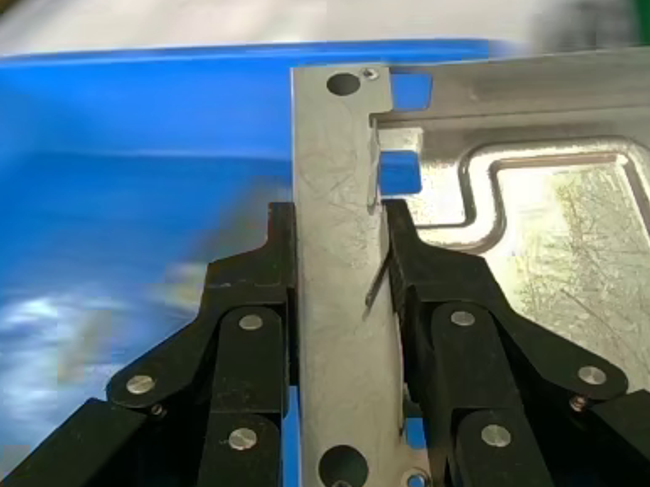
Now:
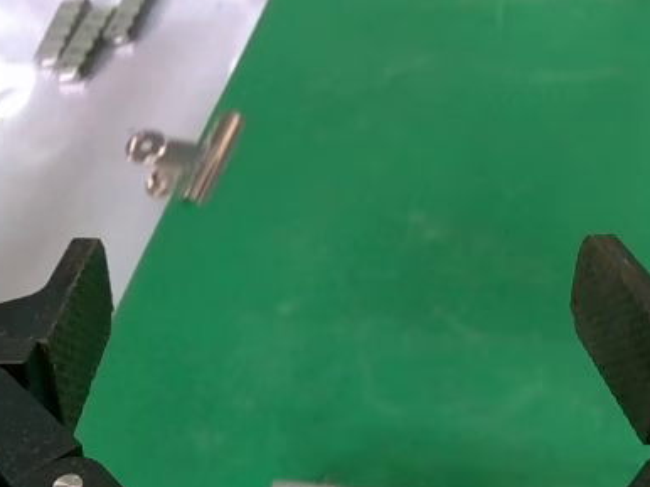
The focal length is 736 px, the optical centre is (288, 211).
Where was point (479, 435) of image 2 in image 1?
out of view
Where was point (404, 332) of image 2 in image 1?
out of view
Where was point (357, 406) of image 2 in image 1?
out of view
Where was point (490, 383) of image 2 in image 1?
out of view
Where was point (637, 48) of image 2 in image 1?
out of view
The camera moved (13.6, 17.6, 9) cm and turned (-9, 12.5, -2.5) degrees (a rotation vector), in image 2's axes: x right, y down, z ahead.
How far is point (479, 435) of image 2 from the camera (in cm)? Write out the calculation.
In image 1: out of view, so can't triangulate
Estimated depth ≈ 30.3 cm
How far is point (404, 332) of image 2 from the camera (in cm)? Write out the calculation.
In image 1: out of view, so can't triangulate
Estimated depth ≈ 34.1 cm
